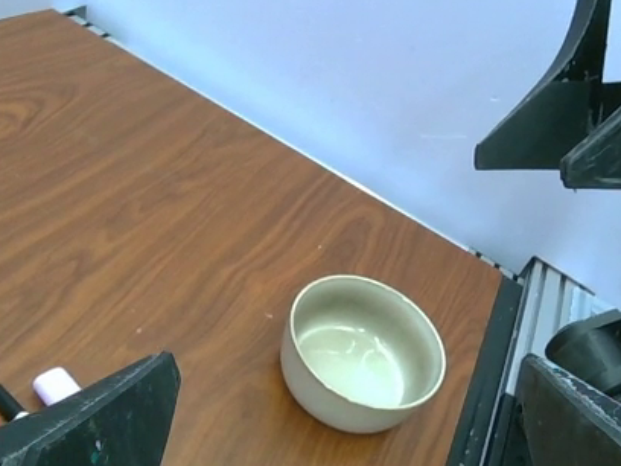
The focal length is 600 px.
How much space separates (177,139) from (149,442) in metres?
0.63

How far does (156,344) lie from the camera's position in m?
0.50

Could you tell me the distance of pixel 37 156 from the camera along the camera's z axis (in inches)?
24.77

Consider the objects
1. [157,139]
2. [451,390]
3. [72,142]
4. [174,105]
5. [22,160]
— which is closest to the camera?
[451,390]

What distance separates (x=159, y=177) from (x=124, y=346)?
23.2 cm

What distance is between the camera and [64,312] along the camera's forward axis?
499mm

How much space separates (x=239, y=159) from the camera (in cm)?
74.4

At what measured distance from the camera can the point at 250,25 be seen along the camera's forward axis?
2.716ft

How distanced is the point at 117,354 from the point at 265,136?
0.40m

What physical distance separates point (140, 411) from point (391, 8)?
0.69 m

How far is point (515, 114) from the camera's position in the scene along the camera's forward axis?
0.32 metres

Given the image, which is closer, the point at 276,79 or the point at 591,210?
the point at 591,210

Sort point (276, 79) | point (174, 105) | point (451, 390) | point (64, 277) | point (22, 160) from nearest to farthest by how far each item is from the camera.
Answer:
point (64, 277)
point (451, 390)
point (22, 160)
point (174, 105)
point (276, 79)

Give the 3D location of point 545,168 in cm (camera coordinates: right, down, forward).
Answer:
(13.4, -3.7, 32.9)

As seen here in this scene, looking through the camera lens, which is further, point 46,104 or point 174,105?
point 174,105

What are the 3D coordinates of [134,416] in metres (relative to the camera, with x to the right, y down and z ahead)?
(-0.036, 0.038, 0.124)

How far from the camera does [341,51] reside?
30.98 inches

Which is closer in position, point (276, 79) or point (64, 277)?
point (64, 277)

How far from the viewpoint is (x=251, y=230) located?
65.2 cm

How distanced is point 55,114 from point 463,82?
472mm

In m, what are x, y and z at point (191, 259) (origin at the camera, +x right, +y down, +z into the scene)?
(-0.114, 0.027, 0.590)

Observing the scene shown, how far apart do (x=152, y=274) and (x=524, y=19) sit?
0.49 meters

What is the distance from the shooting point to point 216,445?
1.482 feet
